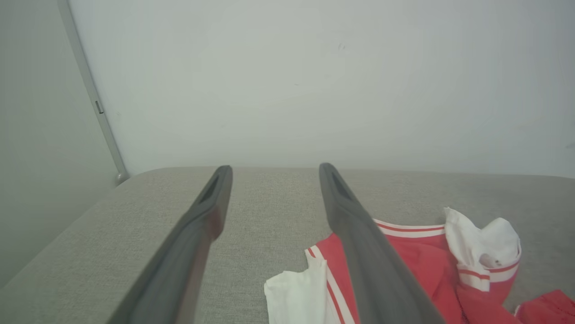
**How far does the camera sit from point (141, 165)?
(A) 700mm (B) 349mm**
(A) 700mm

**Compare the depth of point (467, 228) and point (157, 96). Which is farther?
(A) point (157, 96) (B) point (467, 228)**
(A) point (157, 96)

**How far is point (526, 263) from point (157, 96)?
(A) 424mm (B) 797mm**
(B) 797mm

